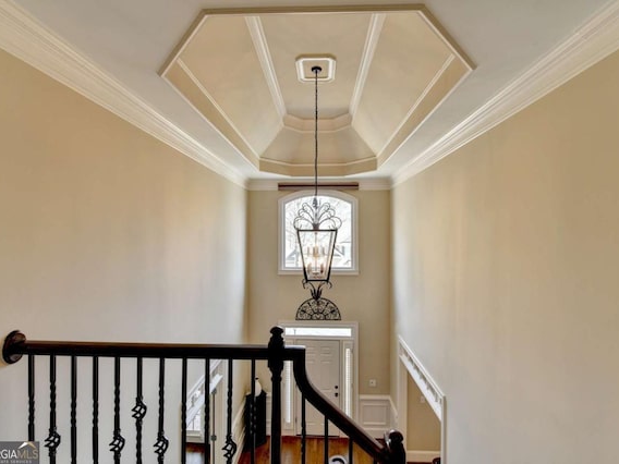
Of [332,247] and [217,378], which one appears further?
[217,378]

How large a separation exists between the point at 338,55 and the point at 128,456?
383 centimetres

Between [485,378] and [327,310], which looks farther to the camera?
[327,310]

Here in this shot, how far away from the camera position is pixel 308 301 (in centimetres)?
639

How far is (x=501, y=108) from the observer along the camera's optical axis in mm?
2386

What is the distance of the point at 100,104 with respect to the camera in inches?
89.1

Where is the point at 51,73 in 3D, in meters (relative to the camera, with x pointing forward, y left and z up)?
(1.86, 1.35, 0.84)

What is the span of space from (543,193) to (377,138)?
2965 millimetres

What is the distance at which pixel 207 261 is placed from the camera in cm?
436

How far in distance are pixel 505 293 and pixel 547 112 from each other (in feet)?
3.99

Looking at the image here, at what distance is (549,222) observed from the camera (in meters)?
1.89

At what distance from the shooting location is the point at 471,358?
293 centimetres

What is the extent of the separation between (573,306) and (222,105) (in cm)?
320

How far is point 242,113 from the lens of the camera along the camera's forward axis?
386cm

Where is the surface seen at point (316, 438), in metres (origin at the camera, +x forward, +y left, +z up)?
(6.37, -0.14, -3.82)

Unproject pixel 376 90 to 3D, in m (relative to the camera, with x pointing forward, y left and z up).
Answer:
(3.67, -0.72, 1.51)

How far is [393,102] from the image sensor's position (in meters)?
3.56

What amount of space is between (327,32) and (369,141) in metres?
2.20

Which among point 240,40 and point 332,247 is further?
point 332,247

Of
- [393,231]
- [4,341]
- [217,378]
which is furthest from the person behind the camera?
[393,231]

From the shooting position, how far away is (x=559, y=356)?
5.95 ft

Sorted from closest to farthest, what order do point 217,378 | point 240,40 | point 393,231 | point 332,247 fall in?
point 240,40
point 332,247
point 217,378
point 393,231

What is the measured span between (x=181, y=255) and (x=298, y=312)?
3.29 m
